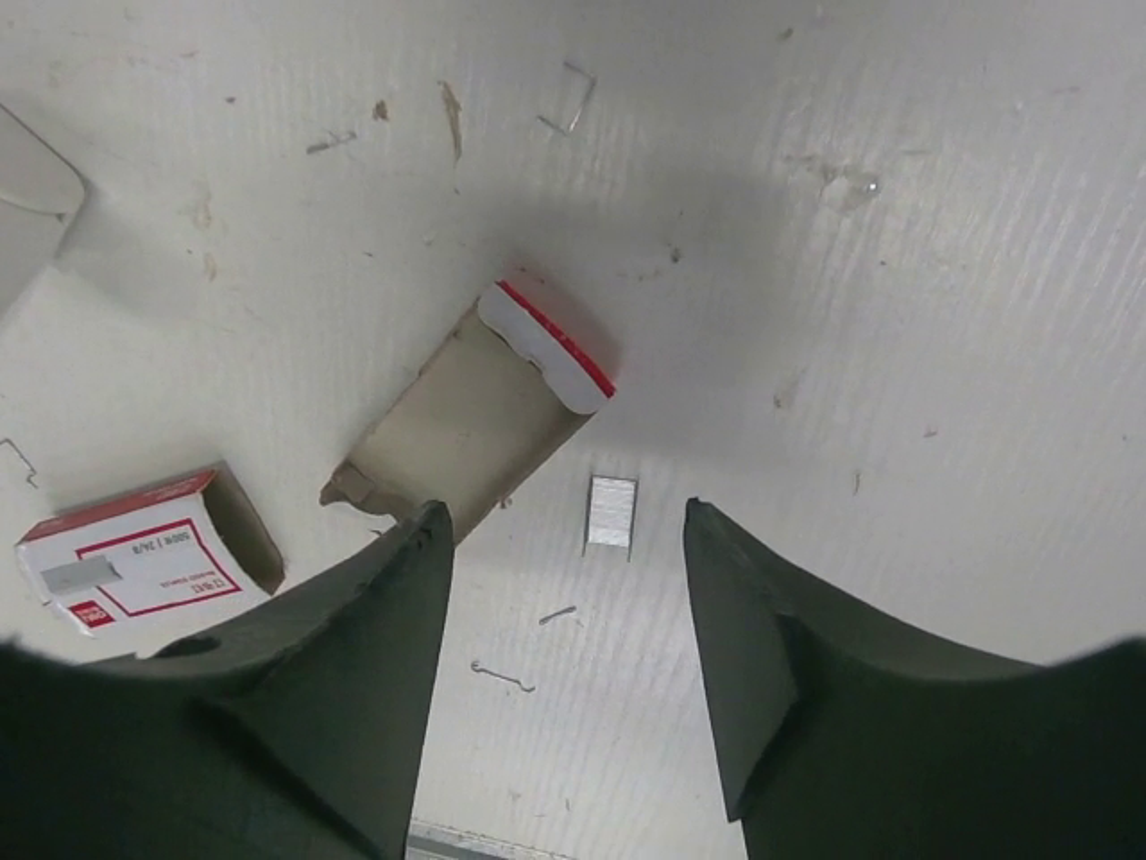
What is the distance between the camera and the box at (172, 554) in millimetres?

192 mm

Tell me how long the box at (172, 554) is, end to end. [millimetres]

71 mm

